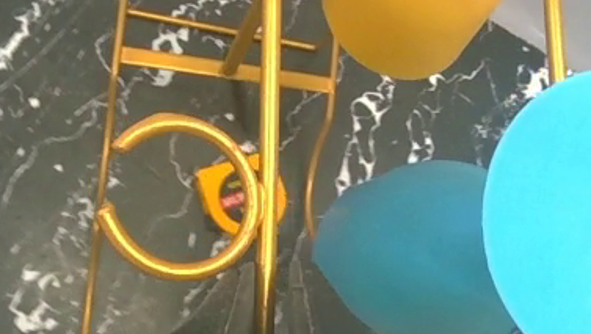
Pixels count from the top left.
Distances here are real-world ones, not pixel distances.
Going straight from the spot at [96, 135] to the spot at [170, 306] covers 0.129 m.
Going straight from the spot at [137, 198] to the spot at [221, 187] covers 0.060 m.
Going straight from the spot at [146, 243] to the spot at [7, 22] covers 0.183 m.
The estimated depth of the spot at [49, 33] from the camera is 0.478 m.
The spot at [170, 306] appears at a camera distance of 0.457 m.
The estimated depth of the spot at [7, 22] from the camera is 0.471 m.
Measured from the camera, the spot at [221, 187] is 0.466 m away.
